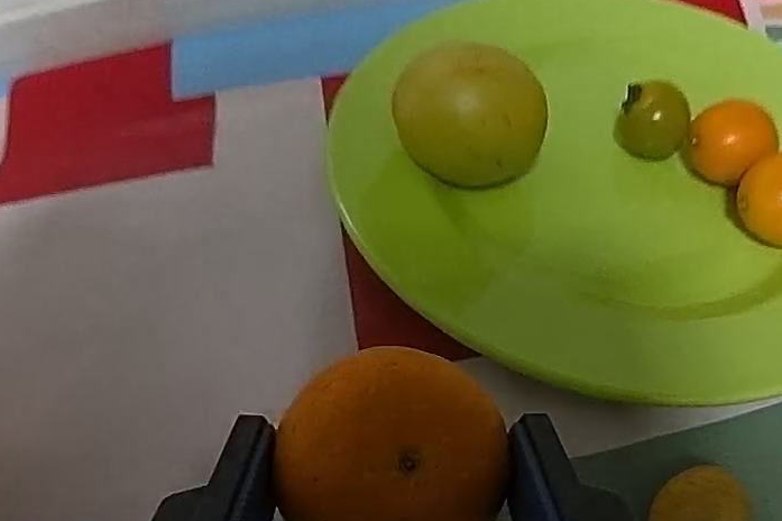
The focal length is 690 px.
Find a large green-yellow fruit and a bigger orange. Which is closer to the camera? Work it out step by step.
Large green-yellow fruit: pixel (471, 115), depth ≈ 21.3 cm
Bigger orange: pixel (391, 448), depth ≈ 10.2 cm
Comparison: 10.2 < 21.3
Closer to the camera: bigger orange
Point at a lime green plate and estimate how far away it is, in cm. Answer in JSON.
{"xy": [608, 271], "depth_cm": 21.4}
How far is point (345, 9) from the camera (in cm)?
31.4
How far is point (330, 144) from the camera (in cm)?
23.7
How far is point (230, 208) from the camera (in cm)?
24.7
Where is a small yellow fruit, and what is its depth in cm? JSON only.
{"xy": [702, 504], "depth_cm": 14.2}
